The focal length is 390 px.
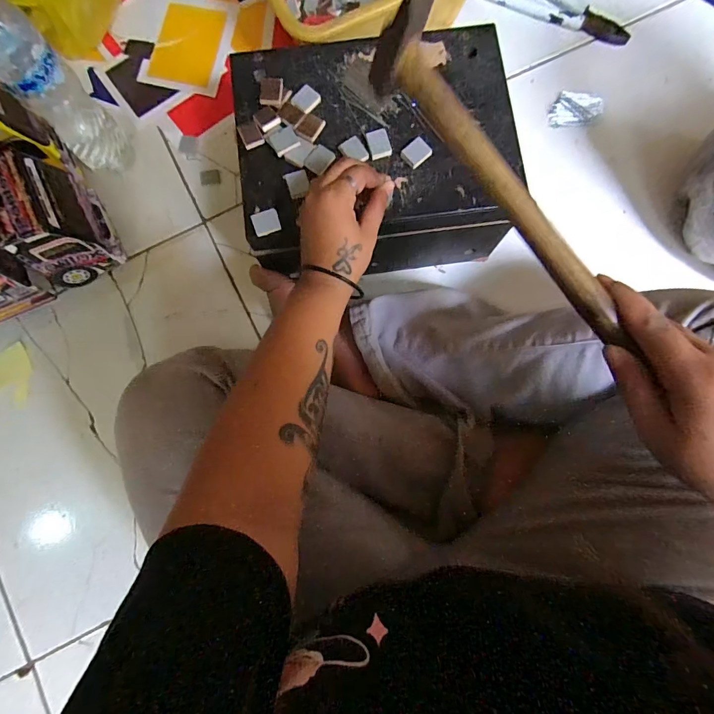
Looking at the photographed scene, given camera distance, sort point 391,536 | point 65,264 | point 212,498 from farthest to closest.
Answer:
point 65,264 > point 391,536 > point 212,498

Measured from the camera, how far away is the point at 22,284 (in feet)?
1.388

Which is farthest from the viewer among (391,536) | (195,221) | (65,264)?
(195,221)

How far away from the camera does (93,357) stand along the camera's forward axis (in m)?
0.500

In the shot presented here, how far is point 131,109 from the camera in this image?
0.543 metres

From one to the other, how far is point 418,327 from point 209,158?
0.372 metres

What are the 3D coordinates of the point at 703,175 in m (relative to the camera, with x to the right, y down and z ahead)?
(0.394, -0.206, 0.446)

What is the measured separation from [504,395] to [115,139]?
22.07 inches

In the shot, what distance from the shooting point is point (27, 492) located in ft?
1.577

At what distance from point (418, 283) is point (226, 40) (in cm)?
44.4

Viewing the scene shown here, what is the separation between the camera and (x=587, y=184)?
53.8 centimetres

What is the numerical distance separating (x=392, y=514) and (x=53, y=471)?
43.9 centimetres

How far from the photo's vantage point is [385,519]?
0.384 metres

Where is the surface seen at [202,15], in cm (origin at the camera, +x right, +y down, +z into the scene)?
(-22.3, -49.1, 56.2)

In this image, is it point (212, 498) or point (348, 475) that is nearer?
point (212, 498)

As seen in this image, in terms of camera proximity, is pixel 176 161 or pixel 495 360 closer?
pixel 495 360

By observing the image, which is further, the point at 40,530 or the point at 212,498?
the point at 40,530

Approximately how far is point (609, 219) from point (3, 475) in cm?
84.7

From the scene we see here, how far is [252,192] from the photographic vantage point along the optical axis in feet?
1.260

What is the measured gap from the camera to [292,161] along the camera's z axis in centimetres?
38.1

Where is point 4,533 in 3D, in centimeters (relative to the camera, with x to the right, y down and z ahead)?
(-42.5, 21.3, 47.3)

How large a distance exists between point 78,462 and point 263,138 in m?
0.465

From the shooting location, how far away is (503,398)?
39.7 centimetres
